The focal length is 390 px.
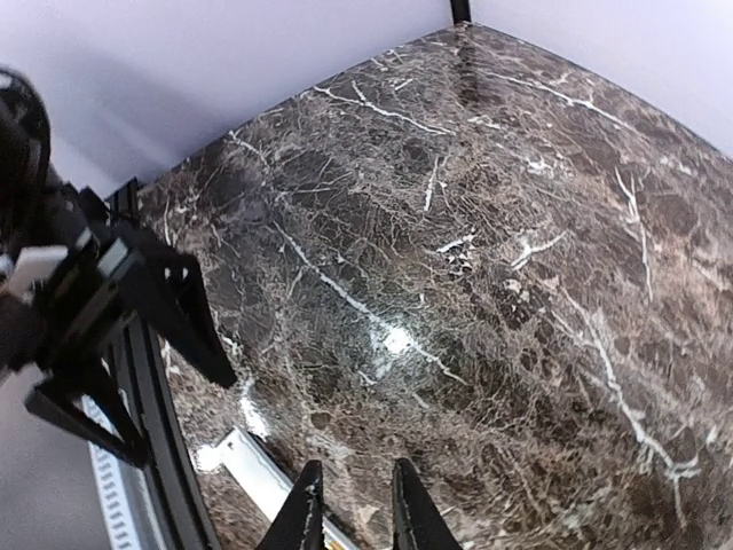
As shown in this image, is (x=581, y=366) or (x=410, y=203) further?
(x=410, y=203)

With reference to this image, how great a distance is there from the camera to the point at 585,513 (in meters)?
0.211

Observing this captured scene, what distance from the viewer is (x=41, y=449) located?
0.346 metres

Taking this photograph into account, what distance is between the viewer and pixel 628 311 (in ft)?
0.927

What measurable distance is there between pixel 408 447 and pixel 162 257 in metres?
0.218

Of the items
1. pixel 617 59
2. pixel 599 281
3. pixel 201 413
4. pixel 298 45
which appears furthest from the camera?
pixel 298 45

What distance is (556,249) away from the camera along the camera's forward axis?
335 millimetres

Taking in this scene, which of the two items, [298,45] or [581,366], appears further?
[298,45]

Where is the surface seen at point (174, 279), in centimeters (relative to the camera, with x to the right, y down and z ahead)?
(-9.4, 0.2, 18.9)

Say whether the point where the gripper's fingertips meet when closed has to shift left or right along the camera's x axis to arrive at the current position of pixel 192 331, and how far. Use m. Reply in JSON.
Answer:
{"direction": "left", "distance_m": 0.078}

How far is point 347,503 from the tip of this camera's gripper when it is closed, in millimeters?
206

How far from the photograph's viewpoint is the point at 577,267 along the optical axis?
31.8 centimetres

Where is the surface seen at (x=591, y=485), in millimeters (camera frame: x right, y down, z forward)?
(171, 152, 221)

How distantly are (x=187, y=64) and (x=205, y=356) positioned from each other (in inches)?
21.51

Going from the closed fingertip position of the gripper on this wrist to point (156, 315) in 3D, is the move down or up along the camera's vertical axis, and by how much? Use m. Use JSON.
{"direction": "up", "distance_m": 0.034}

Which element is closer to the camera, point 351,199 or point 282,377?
point 282,377

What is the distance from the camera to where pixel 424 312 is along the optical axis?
33.6 centimetres

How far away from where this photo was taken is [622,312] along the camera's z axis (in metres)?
0.284

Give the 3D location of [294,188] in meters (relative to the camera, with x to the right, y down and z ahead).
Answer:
(-0.075, -0.107, 0.470)

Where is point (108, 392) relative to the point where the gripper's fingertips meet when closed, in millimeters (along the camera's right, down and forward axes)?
(-155, 21, 111)

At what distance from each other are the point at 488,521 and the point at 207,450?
9.48 inches

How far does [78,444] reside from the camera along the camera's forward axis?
340 millimetres

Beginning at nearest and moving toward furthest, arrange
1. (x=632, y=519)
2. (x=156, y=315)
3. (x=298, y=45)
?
(x=156, y=315), (x=632, y=519), (x=298, y=45)

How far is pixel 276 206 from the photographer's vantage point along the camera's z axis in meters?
0.460

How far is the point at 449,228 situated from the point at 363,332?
135mm

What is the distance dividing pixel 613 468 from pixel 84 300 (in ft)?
1.146

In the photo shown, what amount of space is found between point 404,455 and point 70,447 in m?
0.377
